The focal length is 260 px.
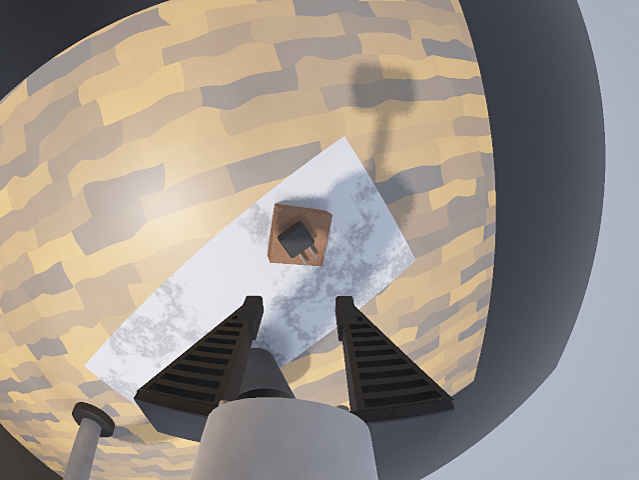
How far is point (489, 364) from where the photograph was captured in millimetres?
1904

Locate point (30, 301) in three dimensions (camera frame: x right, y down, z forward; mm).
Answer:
(-424, 90, 210)

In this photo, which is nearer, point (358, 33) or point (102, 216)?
point (102, 216)

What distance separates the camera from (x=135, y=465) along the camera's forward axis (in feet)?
1.129

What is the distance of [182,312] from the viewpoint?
0.957 feet

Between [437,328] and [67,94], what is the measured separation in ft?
2.204

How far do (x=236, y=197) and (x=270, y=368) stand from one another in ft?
0.682

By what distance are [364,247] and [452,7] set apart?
424mm

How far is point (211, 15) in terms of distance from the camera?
202 millimetres

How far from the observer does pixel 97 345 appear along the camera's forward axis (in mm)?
263

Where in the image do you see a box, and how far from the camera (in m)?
(314, 225), 0.283 m

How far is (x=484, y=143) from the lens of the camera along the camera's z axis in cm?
35.8

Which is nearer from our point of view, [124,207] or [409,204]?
[124,207]

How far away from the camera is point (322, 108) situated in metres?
0.274

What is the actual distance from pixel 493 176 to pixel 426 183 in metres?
0.162

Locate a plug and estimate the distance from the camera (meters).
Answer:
(297,240), 0.262 meters

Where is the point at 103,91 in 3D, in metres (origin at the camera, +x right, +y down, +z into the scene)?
(-0.240, -0.165, 0.190)

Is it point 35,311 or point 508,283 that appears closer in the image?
point 35,311

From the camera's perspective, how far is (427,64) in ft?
0.957
